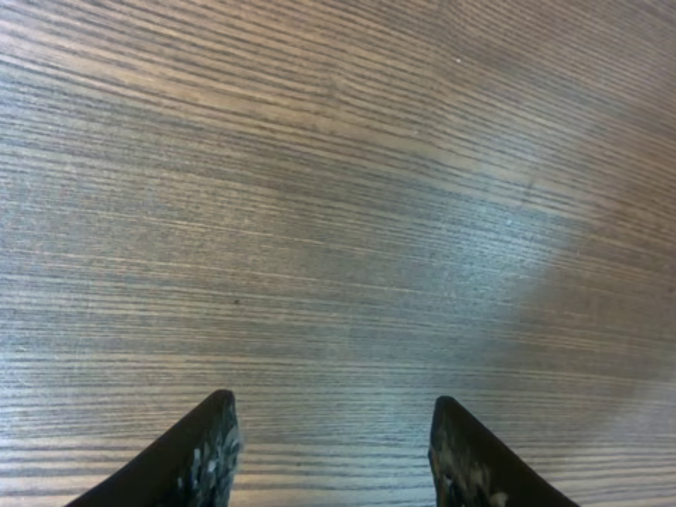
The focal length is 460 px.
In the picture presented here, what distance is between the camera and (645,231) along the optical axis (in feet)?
0.796

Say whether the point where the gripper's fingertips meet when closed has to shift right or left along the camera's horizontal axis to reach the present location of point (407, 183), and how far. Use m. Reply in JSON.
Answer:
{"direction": "right", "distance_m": 0.029}

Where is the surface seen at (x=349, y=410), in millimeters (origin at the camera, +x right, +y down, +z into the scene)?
(5, 69, 201)

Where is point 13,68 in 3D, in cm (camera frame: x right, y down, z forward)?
(-9.4, -5.4, 13.2)

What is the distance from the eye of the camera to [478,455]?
0.221 ft

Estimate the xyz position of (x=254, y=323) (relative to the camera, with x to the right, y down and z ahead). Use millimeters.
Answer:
(-32, 27, 176)

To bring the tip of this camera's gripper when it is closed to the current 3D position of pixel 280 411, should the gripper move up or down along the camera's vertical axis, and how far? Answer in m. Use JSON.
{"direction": "down", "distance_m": 0.032}

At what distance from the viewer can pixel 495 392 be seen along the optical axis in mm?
231

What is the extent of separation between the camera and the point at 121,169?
0.486ft

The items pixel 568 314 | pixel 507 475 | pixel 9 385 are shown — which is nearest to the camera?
pixel 507 475

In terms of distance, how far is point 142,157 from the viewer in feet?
0.491

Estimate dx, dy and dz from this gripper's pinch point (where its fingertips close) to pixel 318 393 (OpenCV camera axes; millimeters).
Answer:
(-8, 26, 99)

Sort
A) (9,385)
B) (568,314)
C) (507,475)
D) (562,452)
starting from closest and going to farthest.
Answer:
(507,475) → (9,385) → (568,314) → (562,452)

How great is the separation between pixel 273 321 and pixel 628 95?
7.80 inches

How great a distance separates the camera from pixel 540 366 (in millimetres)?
238

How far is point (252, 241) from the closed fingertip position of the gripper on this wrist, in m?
0.089

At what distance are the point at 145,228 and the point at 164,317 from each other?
0.107ft

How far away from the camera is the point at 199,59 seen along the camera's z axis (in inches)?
5.86

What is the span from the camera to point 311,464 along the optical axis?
20.1cm

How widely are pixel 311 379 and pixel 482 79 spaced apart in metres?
0.143

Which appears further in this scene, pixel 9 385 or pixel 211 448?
pixel 9 385

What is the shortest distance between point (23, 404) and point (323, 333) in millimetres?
108

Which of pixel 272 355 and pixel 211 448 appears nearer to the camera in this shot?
pixel 211 448

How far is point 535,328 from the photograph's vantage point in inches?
9.07

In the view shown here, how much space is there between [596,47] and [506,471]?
20.9 centimetres

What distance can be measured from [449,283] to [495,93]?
0.273 ft

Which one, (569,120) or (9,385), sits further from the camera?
(569,120)
